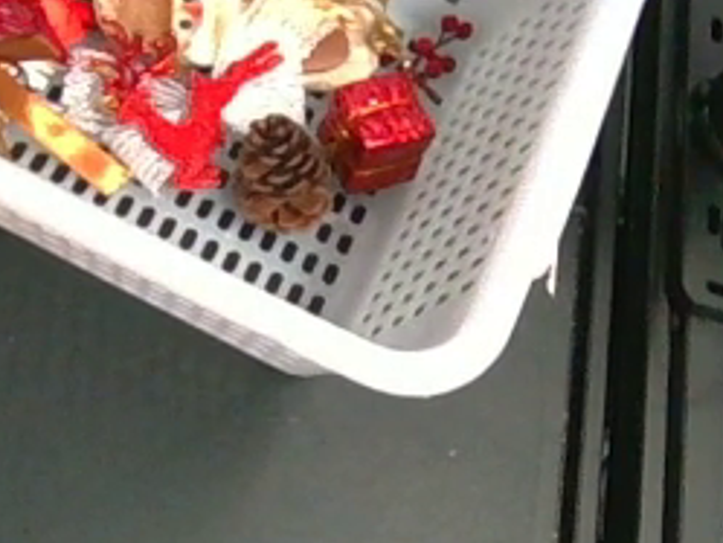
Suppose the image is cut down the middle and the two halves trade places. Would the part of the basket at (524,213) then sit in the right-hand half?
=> No
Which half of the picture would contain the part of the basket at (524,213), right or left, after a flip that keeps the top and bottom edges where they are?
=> Left
